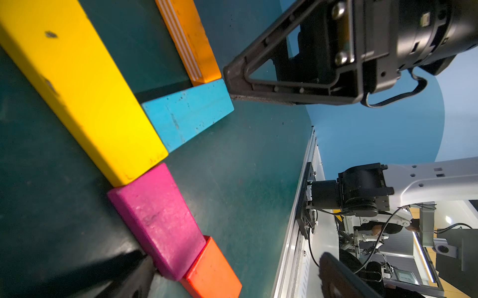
Prompt: distance from fingertips to the magenta block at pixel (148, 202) in inches? Digits only.
Response: 2.2

Prompt: What is the depth value of the orange bar at pixel (180, 14) in inches? Digits only.
Response: 4.6

Prompt: Relative to the gripper's current aim, how far over and up or down is the orange bar at pixel (180, 14) in inches? Digits only. Use signs: + is right and up.
Response: [-1.6, +4.7]

